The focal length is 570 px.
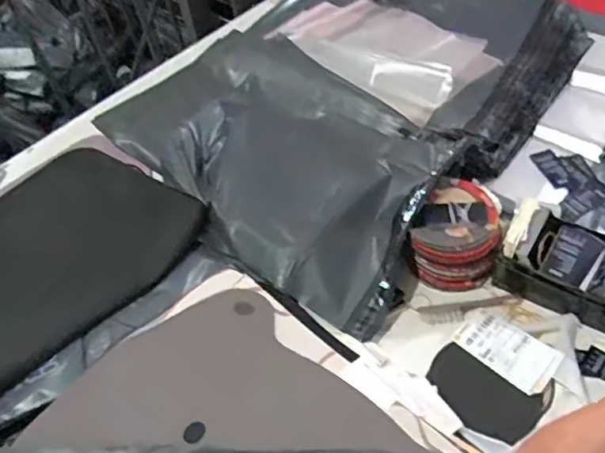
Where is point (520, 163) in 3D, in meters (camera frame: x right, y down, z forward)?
(0.394, -0.114, 1.030)

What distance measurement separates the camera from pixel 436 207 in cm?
85.9

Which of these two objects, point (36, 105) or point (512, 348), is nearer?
point (512, 348)

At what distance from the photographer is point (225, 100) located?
1183 millimetres

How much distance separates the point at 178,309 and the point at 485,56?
0.813 metres

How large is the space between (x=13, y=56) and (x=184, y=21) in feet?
2.352

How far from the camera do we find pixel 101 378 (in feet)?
3.059

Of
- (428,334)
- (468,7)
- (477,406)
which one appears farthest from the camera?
(468,7)

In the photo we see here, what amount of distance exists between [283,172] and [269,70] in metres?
0.313

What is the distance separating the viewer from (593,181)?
0.979 metres

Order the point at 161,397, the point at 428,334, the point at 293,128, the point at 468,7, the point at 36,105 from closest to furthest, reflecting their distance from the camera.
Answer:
the point at 428,334 → the point at 161,397 → the point at 293,128 → the point at 468,7 → the point at 36,105

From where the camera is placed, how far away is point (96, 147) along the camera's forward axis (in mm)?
1174

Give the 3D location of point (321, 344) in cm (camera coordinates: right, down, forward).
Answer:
(2.6, 16.2, 78.7)

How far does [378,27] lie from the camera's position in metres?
1.282

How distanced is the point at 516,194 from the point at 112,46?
6.280 feet

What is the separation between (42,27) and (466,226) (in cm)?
209.5

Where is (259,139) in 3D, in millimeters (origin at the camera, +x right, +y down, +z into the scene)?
(-83, -167, 1098)

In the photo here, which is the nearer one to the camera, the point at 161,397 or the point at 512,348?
the point at 512,348

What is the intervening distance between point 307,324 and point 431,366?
18.1 centimetres

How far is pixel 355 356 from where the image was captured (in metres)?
0.787

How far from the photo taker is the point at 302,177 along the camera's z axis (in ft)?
3.300

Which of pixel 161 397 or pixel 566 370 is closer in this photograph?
pixel 566 370

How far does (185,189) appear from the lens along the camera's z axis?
0.985m
